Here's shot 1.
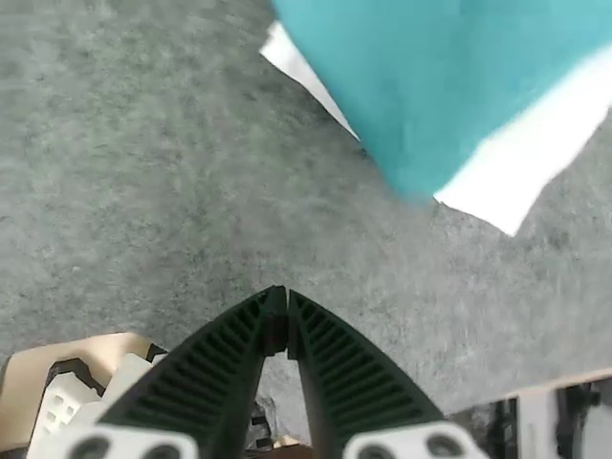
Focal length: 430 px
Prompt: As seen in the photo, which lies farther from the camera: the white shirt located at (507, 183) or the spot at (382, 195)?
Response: The spot at (382, 195) is more distant.

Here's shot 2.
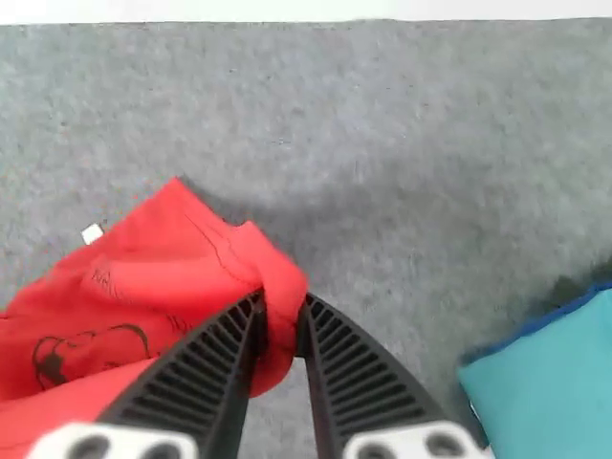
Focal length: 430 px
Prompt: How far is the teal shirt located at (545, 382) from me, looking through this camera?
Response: About 26.7 centimetres from the camera.

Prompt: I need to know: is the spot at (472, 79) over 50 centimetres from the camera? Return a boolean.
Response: False

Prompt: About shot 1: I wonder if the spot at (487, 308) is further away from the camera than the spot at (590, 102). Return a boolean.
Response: True

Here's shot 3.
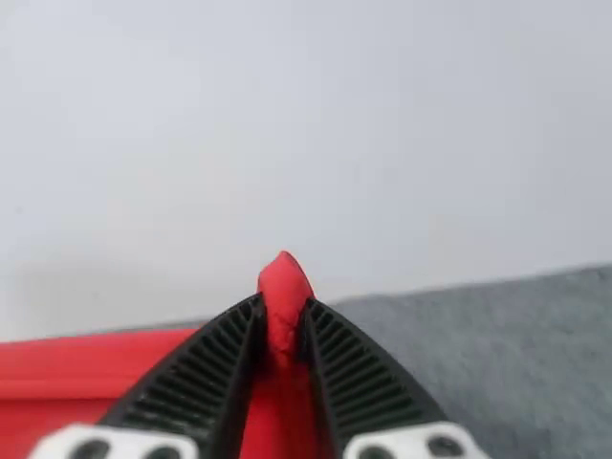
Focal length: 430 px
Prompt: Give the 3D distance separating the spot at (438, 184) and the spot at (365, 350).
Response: It's about 30.0 centimetres.

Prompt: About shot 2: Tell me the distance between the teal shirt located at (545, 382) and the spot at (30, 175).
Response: About 42.2 centimetres.

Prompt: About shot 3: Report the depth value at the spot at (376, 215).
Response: I'd estimate 39.3 centimetres.

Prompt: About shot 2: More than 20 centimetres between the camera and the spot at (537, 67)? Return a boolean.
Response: True

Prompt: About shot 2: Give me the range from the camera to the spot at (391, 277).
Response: The camera is 34.1 centimetres from the spot at (391, 277).

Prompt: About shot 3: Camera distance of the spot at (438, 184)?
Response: I'd say 38.0 centimetres.

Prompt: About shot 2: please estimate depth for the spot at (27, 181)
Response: It's about 36.7 centimetres away.

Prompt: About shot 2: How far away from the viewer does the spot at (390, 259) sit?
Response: 34.5 centimetres, roughly.

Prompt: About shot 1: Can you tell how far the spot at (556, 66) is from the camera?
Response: Estimated at 16.8 centimetres.

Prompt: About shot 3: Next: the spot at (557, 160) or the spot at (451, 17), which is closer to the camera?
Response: The nearer one is the spot at (451, 17).

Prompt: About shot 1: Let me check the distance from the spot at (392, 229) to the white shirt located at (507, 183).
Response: I'd say 6.7 centimetres.

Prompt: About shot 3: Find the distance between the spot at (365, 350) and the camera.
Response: Close to 10.4 centimetres.

